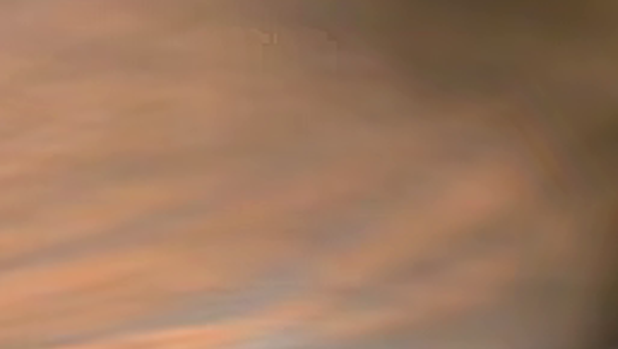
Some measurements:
The z-distance from the camera to pixel 311,135 is 24.9 cm.
The range from the camera to pixel 210,302 is 24.8 cm.
The z-distance from the camera to pixel 554,326 is 22.9 cm.
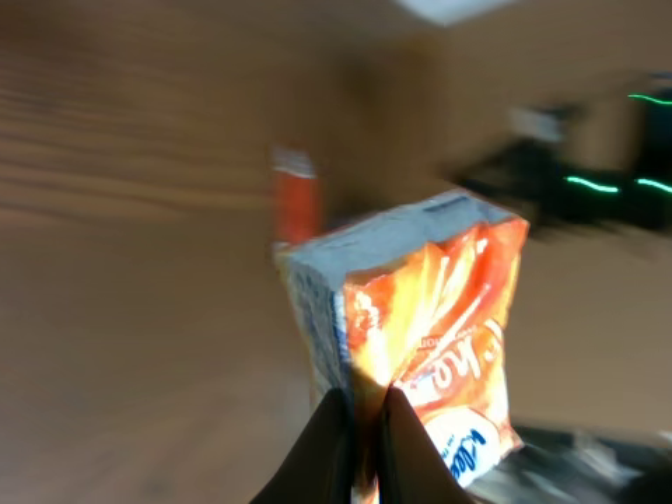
The z-distance from the camera to pixel 357,360 is 8.3 cm.
The range from the camera to pixel 196,384 is 42.9 cm.
The z-distance from the camera to pixel 609,293 is 64.1 cm.
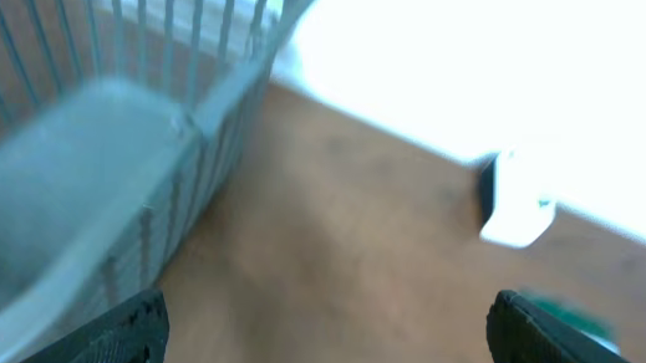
The z-distance from the camera to pixel 520,46 is 55.0 cm.
The range from the camera to pixel 533,146 is 65.8 cm.
The z-distance from the camera to pixel 359,301 is 50.4 cm.
